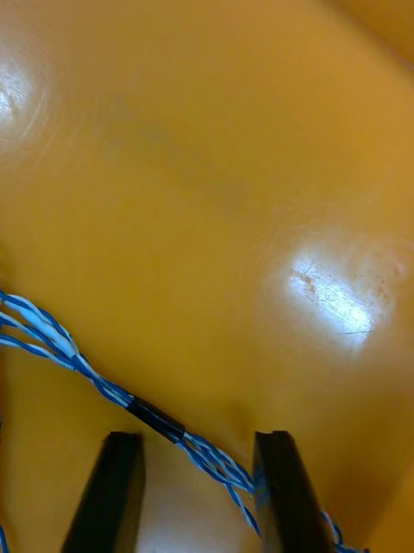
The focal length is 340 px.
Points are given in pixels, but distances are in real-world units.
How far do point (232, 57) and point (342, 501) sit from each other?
0.15m

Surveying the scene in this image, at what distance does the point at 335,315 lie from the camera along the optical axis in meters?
0.11

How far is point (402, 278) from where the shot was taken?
11.4 cm

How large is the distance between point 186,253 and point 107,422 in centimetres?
5.6

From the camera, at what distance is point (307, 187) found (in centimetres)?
10.6

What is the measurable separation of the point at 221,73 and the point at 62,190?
5.7 cm

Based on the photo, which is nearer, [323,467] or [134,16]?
[134,16]

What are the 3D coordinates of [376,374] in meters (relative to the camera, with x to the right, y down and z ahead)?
(0.061, 0.034, 0.116)

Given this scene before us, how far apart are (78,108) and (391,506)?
166 millimetres

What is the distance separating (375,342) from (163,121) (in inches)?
3.87

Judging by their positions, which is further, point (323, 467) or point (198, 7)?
point (323, 467)

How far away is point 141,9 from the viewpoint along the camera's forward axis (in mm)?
93

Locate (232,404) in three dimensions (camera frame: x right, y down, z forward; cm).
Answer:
(1.0, 4.1, 10.8)

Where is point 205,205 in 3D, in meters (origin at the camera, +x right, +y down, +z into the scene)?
(0.002, -0.021, 0.101)

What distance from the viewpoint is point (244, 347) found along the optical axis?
0.11m

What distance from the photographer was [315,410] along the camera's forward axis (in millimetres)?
113

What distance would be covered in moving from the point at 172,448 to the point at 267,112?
4.21 inches

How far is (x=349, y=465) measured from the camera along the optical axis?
4.62 inches

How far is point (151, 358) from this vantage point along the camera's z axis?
0.336 ft

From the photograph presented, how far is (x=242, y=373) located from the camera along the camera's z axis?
0.353 ft
